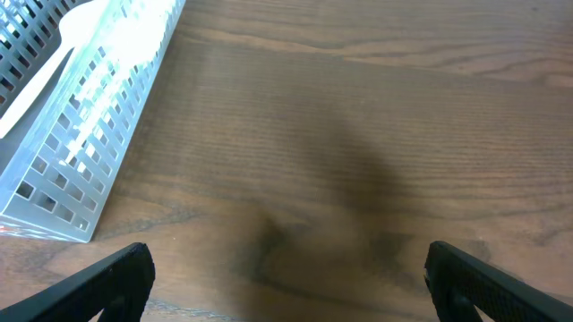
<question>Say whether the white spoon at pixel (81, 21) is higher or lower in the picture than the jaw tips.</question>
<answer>higher</answer>
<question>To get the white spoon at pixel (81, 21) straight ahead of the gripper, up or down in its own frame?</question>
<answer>up</answer>
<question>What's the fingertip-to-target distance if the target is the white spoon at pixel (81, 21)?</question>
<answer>31.7 cm</answer>
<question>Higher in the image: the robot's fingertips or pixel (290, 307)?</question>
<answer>the robot's fingertips</answer>
